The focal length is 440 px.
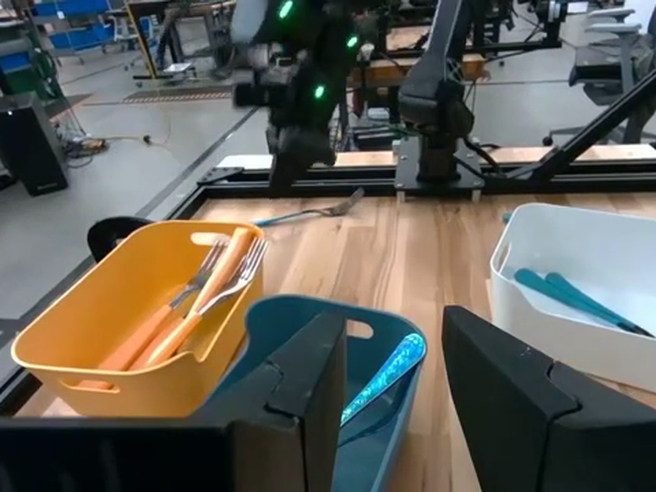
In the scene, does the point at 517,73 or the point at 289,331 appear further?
the point at 517,73

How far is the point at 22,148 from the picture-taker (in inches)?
119.24

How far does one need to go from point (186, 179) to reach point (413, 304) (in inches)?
112.40

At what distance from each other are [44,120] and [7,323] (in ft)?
5.548

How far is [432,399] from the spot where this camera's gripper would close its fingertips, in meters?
0.269

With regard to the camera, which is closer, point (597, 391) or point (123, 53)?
point (597, 391)

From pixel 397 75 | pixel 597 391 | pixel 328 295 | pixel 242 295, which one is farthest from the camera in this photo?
pixel 397 75

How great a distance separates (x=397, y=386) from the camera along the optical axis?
0.292 metres

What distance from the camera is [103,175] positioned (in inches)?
129.51

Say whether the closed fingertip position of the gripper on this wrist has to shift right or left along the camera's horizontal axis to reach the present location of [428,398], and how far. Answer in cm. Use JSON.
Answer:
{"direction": "right", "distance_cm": 6.3}

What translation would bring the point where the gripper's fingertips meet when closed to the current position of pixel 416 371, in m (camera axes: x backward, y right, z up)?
(-0.172, 0.039, -0.060)

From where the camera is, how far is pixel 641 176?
58.5 centimetres

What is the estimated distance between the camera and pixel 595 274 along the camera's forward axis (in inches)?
16.35

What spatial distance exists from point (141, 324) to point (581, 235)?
442 millimetres

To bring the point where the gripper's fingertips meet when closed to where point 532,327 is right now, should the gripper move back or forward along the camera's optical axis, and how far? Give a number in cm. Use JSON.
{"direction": "forward", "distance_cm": 23.0}

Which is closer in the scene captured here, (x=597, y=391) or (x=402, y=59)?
(x=597, y=391)

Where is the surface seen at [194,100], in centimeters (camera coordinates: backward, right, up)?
(-486.5, -141.9, 156.1)

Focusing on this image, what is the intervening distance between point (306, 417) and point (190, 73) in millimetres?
6044

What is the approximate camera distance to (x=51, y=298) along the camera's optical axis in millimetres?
2054

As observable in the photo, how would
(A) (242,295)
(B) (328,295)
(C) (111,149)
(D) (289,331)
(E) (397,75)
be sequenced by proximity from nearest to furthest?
(D) (289,331) → (A) (242,295) → (B) (328,295) → (E) (397,75) → (C) (111,149)

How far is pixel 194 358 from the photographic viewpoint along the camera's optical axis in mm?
333

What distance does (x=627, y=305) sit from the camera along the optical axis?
0.396 m

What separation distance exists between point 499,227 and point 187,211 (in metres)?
0.442

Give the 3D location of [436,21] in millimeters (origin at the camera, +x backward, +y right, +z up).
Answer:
(-564, 141, 291)

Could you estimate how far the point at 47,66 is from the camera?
379.8cm

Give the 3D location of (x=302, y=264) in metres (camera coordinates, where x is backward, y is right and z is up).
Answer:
(-0.536, -0.029, -0.022)

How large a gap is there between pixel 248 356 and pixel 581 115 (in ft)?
11.159
